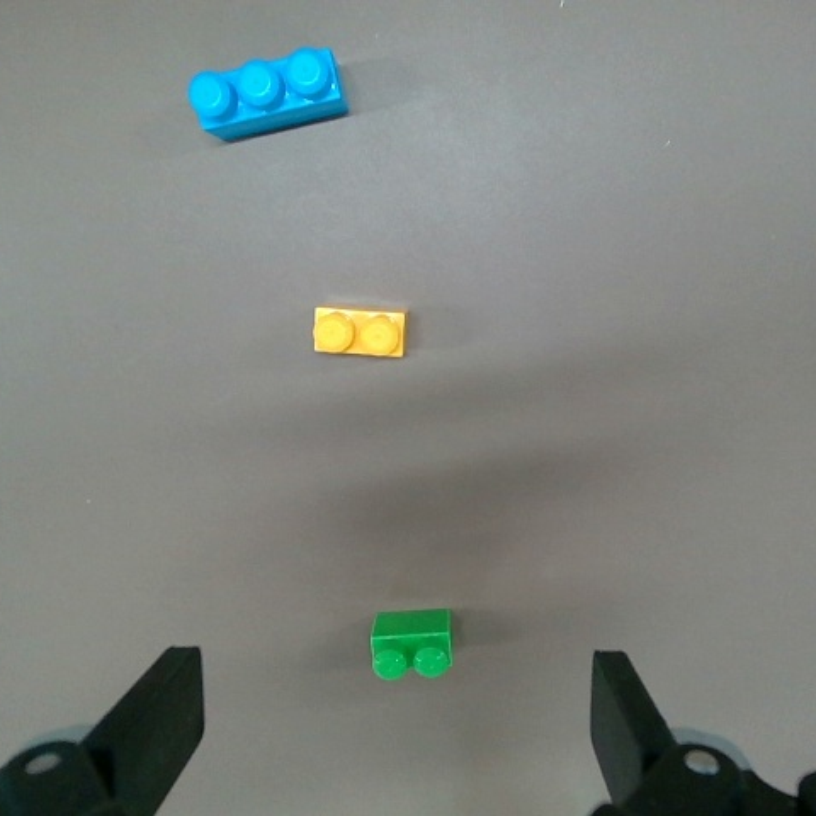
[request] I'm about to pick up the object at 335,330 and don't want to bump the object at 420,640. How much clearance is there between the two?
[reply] roughly 216 mm
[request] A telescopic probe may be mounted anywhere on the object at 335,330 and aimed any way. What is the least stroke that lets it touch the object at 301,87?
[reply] roughly 121 mm
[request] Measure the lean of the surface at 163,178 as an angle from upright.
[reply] roughly 90 deg
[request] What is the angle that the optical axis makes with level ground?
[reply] roughly 77 deg
